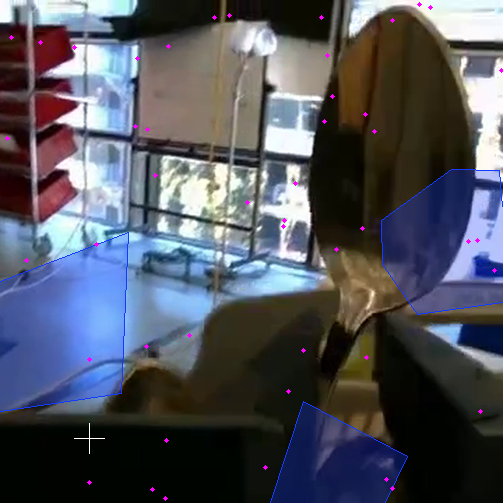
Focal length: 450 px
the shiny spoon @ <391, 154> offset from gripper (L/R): right: 0.008m
